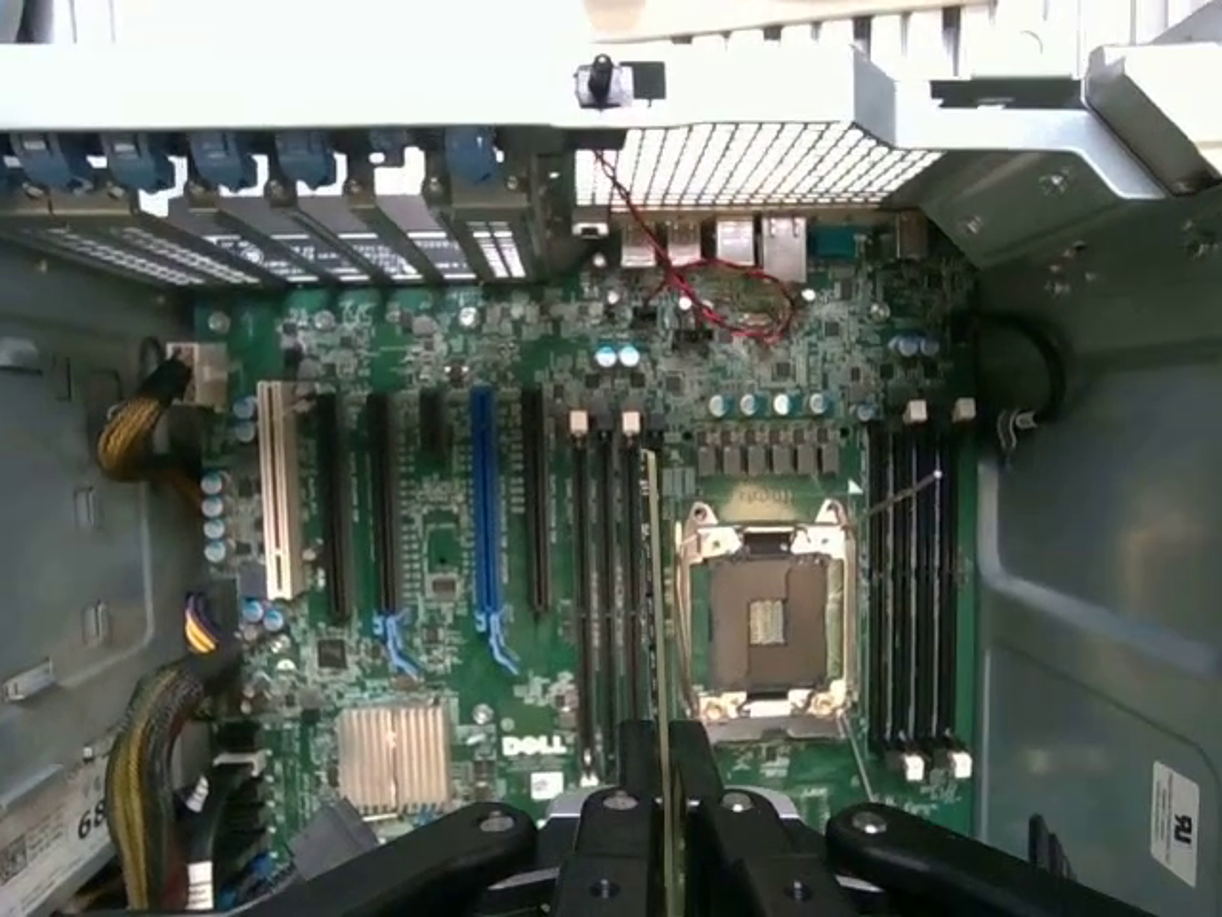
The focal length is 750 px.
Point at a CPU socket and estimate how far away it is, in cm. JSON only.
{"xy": [766, 629], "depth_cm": 31.8}
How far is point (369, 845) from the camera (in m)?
0.257
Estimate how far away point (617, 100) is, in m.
0.157
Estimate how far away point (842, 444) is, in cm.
31.7
